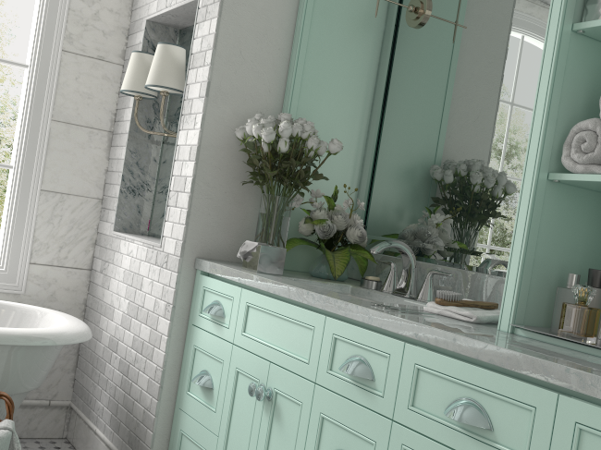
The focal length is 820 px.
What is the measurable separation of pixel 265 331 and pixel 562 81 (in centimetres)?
128

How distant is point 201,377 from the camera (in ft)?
10.4

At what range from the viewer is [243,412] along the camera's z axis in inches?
114

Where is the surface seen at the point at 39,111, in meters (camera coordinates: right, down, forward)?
(-1.34, -0.58, 4.24)

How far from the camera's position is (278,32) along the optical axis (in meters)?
3.54

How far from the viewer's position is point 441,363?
79.9 inches

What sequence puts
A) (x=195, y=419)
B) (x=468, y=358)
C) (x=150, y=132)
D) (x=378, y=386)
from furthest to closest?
(x=150, y=132)
(x=195, y=419)
(x=378, y=386)
(x=468, y=358)

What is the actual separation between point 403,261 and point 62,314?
1701 mm

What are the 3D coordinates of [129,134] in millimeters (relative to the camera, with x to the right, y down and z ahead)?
(-868, -461, 4199)

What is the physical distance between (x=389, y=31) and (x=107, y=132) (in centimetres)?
165

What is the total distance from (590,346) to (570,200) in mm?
474

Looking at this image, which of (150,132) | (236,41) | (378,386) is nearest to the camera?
(378,386)

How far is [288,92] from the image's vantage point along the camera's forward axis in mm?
3534

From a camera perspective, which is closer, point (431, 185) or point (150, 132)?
point (431, 185)

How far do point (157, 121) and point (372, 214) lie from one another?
1.33 meters

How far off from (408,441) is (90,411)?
2.47 meters

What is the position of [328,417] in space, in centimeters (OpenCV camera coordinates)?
(8, 57, 243)

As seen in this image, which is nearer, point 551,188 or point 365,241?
point 551,188

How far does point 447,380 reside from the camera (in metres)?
2.01

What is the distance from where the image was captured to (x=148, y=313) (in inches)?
142

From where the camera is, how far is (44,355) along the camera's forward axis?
11.2 feet

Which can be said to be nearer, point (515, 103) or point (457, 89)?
point (515, 103)

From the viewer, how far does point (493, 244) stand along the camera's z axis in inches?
116
